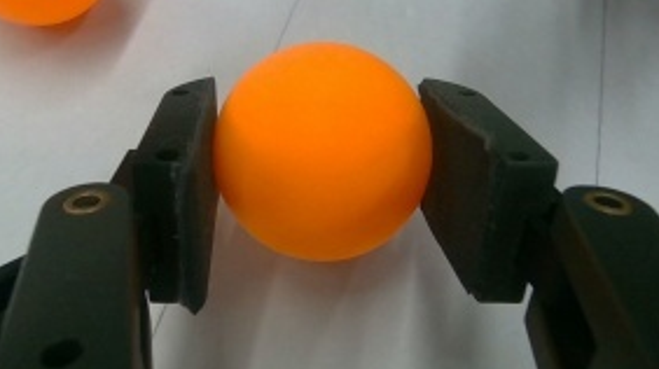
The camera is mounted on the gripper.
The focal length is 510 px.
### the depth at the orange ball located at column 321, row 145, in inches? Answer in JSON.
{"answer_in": 2.8}

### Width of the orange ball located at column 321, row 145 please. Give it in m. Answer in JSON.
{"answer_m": 0.034}

